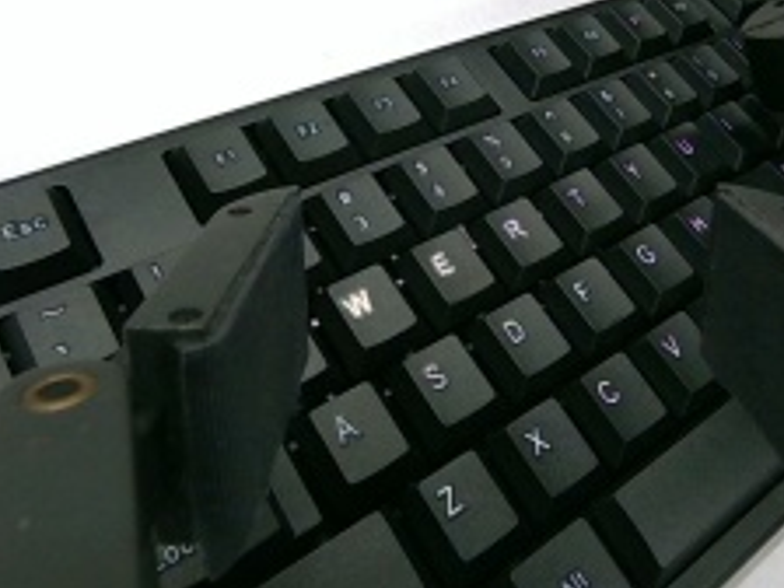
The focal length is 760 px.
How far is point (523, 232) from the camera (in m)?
0.158
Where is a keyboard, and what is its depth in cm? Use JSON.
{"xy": [526, 463], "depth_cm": 13.0}
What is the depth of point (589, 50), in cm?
19.8
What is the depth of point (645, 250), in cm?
16.4
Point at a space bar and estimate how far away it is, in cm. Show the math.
Location: (663, 519)
Opposite edges: (656, 460), (719, 530)
Size in the image = √((719 − 656)² + (530 − 460)²) = 94 px
True size ≈ 1.6 cm
Depth = focal length × true size ÷ size in the image = 760 × 1.6 ÷ 94 = 12.9 cm
